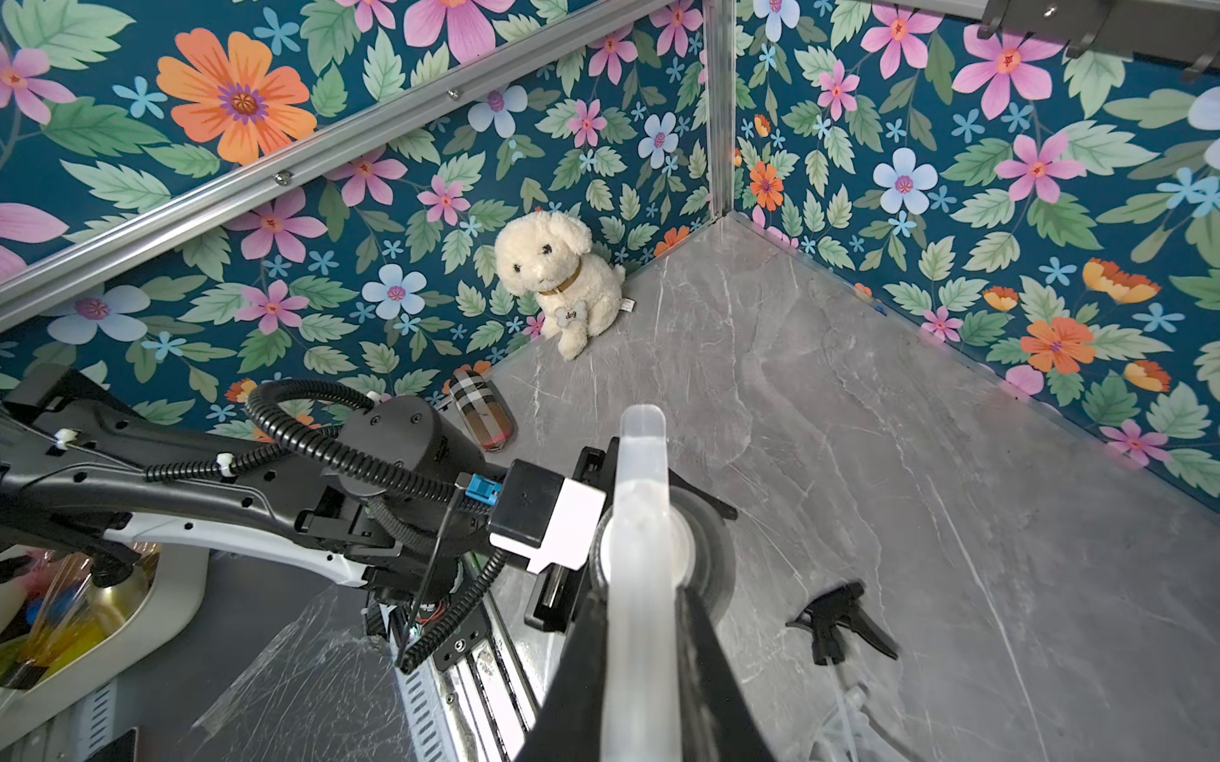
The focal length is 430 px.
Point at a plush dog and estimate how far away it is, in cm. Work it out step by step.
Location: (548, 263)
Edge pixels: (513, 220), (606, 328)
Size in pixels = √((606 - 513)² + (328 - 220)²) = 143 px
Real size ≈ 22.6 cm
Distance from the camera = focal length × real size / size in pixels = 430 × 22.6 / 143 = 68.0 cm
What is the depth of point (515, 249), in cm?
64.3
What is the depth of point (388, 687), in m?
0.523
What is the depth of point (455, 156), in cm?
58.9
